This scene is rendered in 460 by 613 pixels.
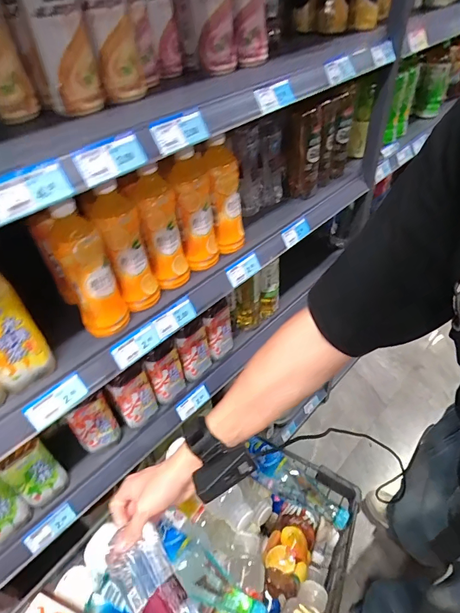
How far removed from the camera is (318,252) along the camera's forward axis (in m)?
1.113

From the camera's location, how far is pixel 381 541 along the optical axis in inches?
48.44

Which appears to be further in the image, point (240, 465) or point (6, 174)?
point (240, 465)

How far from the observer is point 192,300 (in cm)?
63.8

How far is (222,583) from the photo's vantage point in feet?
1.767

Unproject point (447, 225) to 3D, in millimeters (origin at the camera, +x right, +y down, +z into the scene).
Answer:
(171, -63, 293)

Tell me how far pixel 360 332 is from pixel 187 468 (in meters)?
0.254

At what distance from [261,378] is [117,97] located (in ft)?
1.387

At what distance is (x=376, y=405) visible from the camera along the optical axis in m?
1.687

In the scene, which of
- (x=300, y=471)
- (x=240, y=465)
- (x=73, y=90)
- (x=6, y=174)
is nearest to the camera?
(x=6, y=174)

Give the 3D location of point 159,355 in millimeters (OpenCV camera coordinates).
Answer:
(-128, 90, 682)

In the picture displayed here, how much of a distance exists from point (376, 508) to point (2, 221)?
1.395 metres

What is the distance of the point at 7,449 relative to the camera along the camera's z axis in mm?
485

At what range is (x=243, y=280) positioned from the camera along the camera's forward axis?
0.705 m

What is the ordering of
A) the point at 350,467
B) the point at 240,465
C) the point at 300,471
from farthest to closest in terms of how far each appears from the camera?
the point at 350,467
the point at 300,471
the point at 240,465

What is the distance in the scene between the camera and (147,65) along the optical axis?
54.2 cm

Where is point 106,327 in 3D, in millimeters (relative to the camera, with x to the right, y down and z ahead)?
(-184, 32, 558)

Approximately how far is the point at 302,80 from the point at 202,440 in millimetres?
550

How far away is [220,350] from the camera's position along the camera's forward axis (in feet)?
2.666

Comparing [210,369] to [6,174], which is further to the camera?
[210,369]

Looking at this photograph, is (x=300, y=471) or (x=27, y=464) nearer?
(x=27, y=464)

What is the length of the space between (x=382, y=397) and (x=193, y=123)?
1560mm

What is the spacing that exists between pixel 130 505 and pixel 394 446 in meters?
1.262
